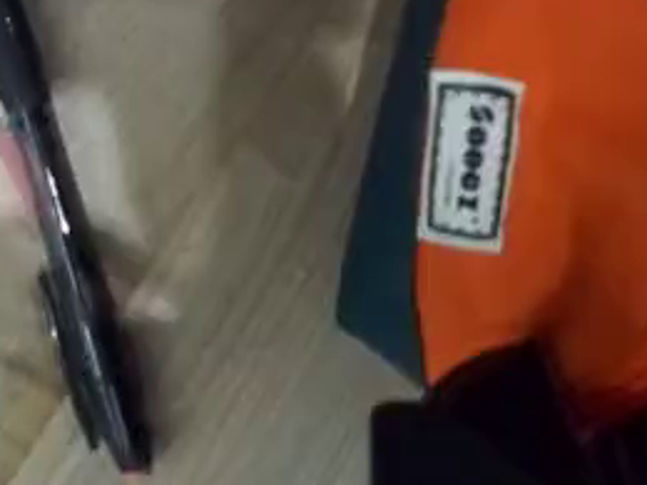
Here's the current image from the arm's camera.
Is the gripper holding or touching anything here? I can't tell for sure, because the dark shape at the lower right overlaps the orange item but no clear grip is visible.
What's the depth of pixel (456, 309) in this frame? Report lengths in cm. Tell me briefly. Pixel (456, 309) appears at a camera distance of 20.0 cm.
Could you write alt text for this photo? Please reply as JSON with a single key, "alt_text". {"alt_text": "Blurry close-up of a black pen and an orange item with a white label on a wood-grain surface"}
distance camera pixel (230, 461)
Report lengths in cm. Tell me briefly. The distance between the lens and pixel (230, 461) is 24.7 cm.
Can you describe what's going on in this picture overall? A close, slightly blurry view looks down on a wood-grain surface. A glossy black pen lies along the left side, and on the right is a bright orange item with a dark teal edge and a small white label. Something very dark covers the lower right corner.
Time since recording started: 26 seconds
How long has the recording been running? 26 seconds
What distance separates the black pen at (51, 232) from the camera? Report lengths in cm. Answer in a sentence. The camera's distance to the black pen at (51, 232) comes out to 21.9 cm.
